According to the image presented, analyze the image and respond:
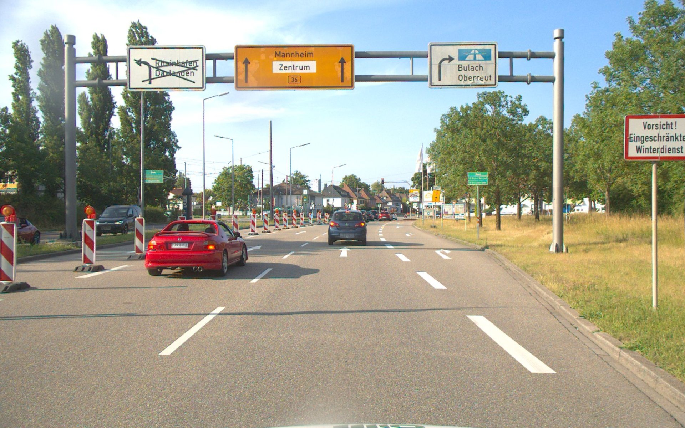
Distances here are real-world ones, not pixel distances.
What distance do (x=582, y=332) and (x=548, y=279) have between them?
15.1 ft

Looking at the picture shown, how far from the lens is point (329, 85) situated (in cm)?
2014

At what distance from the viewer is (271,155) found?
206 feet

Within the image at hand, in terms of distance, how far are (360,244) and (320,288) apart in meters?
13.9

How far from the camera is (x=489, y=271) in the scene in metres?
14.8

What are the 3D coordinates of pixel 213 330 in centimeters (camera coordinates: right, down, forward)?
(-169, 143, 724)

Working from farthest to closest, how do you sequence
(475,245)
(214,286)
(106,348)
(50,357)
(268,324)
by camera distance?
(475,245)
(214,286)
(268,324)
(106,348)
(50,357)

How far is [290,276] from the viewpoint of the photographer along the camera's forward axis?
13.2m

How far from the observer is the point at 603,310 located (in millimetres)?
8161

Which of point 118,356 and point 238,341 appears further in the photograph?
point 238,341

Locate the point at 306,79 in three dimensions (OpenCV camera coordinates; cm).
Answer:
(-146, -440, 2017)

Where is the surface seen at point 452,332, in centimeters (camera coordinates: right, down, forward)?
(132, 147, 726)

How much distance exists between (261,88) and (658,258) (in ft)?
44.3

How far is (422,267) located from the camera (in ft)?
50.2

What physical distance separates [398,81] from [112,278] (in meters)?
11.9

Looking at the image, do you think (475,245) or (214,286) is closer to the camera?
(214,286)

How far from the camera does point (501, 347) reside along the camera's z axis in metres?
6.58

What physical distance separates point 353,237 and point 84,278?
1313 cm

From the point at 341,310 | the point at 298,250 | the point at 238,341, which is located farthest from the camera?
the point at 298,250

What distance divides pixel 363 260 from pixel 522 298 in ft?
25.0

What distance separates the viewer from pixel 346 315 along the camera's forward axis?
852cm

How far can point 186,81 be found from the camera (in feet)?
66.4

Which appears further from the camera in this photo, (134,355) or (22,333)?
(22,333)
